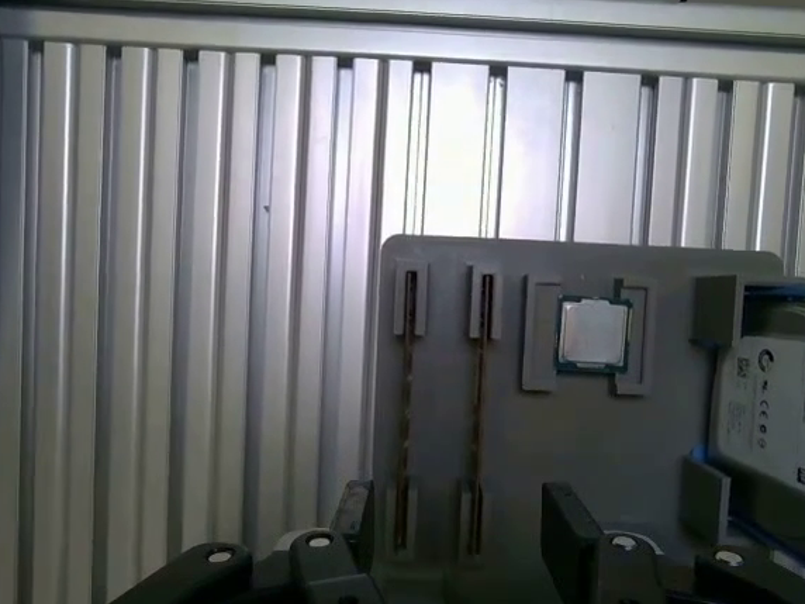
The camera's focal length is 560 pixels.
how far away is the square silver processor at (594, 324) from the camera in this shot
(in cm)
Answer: 27.1 cm.
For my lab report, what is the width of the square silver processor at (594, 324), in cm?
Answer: 3.3 cm.
